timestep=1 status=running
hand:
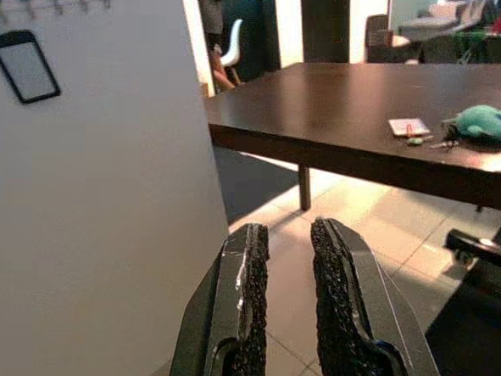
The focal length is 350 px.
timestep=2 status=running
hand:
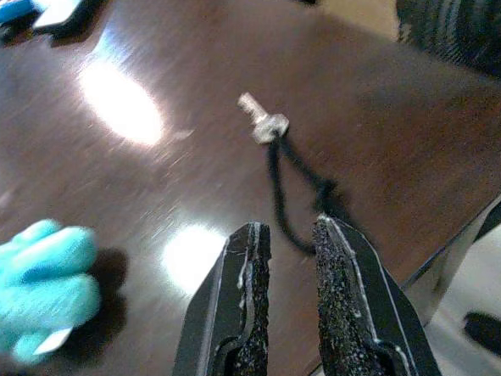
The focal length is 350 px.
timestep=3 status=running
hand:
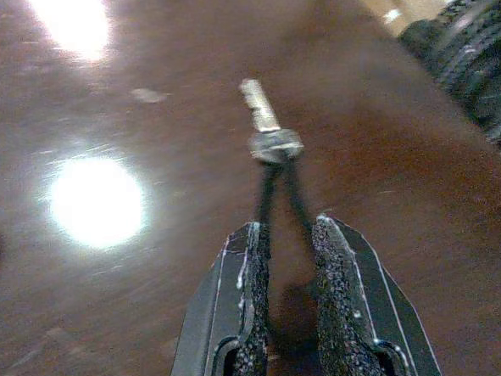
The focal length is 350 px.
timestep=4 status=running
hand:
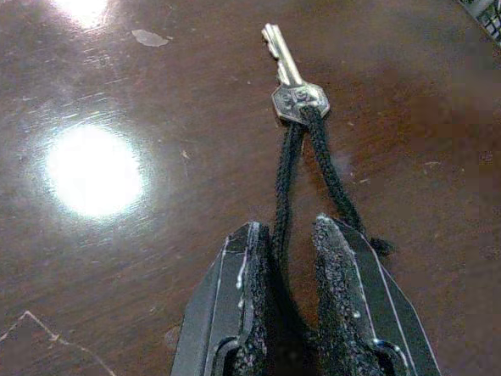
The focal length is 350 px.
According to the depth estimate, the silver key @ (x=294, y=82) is 14 cm from the camera.
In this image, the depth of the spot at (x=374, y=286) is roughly 7 cm.
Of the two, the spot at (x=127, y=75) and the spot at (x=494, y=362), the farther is the spot at (x=127, y=75).
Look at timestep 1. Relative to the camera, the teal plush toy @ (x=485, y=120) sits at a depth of 55 cm.
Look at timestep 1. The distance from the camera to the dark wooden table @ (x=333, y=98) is 88 cm.
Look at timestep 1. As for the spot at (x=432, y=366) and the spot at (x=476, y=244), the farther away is the spot at (x=476, y=244).
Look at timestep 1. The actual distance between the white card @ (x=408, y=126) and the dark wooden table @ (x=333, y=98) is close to 27 cm.
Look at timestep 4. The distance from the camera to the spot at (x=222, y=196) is 12 cm.
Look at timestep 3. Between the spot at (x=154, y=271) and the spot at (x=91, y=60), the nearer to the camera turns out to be the spot at (x=154, y=271).
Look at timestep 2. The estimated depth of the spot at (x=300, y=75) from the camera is 25 cm.
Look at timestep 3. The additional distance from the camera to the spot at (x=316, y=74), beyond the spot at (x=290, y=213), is 4 cm.
